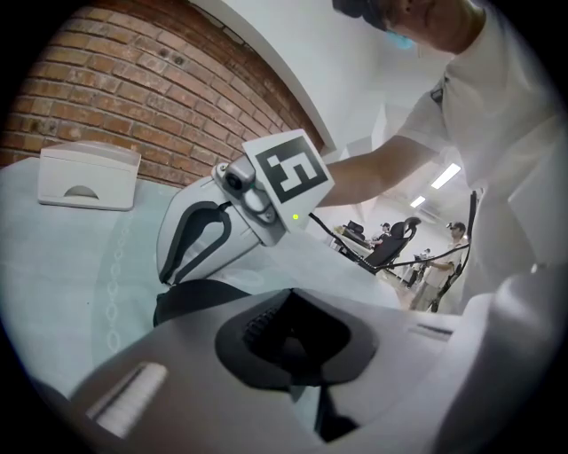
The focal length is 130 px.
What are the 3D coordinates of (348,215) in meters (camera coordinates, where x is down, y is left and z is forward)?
(-0.210, -1.363, 2.788)

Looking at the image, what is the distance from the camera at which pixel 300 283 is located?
245mm

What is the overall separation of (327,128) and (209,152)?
2.378 feet

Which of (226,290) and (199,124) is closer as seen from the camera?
(226,290)

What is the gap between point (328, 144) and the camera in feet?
3.045

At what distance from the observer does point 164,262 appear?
95 millimetres

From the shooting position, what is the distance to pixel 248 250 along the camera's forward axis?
13.1cm

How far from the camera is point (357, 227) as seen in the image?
87.14 inches

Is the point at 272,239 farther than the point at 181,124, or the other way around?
the point at 181,124

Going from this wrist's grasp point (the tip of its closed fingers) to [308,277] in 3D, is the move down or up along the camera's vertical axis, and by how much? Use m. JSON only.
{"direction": "down", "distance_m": 0.062}

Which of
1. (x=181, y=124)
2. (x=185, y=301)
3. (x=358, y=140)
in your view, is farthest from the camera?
(x=358, y=140)

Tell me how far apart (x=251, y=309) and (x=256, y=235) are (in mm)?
76

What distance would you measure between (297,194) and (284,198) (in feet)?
0.040

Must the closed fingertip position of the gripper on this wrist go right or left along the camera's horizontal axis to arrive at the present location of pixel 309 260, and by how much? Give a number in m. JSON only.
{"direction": "right", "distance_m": 0.059}

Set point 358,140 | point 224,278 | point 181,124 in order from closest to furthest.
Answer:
point 224,278 → point 181,124 → point 358,140

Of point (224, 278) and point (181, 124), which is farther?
point (181, 124)

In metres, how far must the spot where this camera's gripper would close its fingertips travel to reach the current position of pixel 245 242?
0.064

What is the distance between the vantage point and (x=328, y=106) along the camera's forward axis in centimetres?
65.0

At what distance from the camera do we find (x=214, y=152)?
48.8 cm

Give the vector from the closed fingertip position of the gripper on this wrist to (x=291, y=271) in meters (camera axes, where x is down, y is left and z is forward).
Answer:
(0.045, -0.003, 0.163)

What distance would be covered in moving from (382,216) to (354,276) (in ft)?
19.102

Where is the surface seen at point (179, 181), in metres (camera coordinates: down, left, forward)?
(-0.177, 0.426, 0.439)

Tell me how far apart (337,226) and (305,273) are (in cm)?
157.7

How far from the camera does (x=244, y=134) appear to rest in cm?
54.2

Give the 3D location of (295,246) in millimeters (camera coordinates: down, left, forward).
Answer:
(69, -29, 441)

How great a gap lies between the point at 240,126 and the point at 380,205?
608.7 cm

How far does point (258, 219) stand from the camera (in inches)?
5.25
